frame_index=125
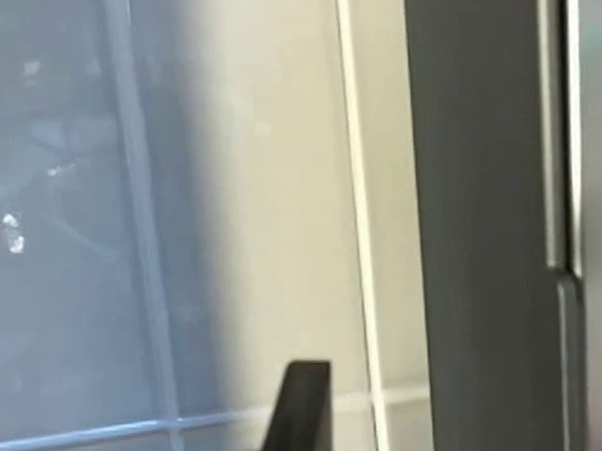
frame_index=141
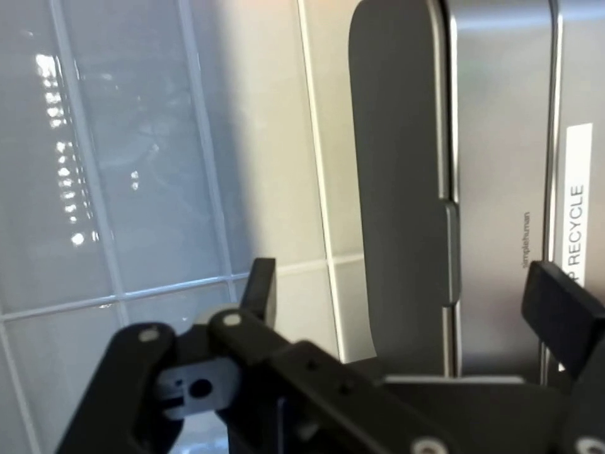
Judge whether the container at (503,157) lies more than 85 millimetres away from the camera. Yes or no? Yes.
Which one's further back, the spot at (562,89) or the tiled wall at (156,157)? The tiled wall at (156,157).
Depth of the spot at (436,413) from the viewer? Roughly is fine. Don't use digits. Eighty-six millimetres.
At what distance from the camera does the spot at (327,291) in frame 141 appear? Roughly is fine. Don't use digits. Four hundred eighty-eight millimetres.
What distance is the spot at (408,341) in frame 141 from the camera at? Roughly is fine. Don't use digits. Two hundred sixty-two millimetres.
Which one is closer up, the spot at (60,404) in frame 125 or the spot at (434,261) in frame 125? The spot at (434,261) in frame 125.
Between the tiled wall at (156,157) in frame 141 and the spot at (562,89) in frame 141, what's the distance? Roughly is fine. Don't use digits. Three hundred thirty-nine millimetres.
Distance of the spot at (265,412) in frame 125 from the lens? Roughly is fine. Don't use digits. Four hundred seventy-six millimetres.
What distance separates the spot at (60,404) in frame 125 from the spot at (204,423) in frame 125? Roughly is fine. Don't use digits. Sixty-nine millimetres.
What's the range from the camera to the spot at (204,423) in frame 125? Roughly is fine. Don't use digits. Four hundred seventy-two millimetres.
